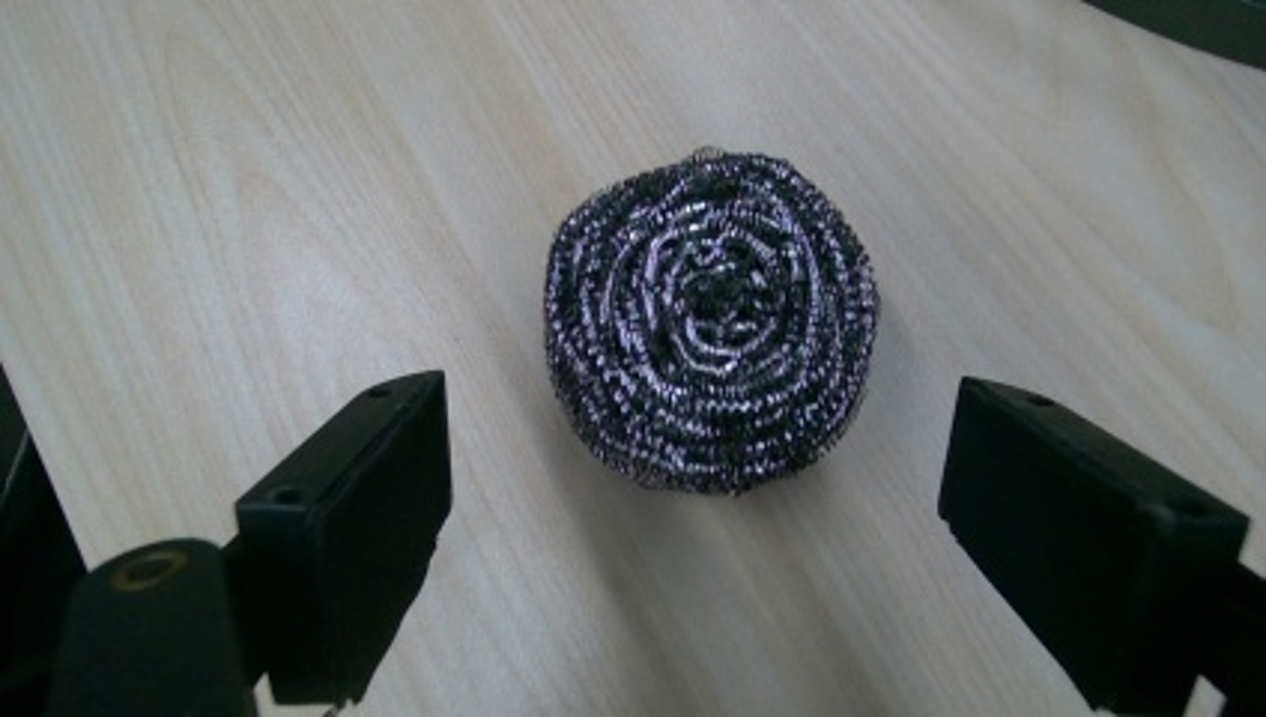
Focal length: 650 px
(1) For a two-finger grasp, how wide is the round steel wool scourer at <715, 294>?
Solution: ~5.6 cm
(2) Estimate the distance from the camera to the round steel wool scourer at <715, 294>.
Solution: ~10.3 cm
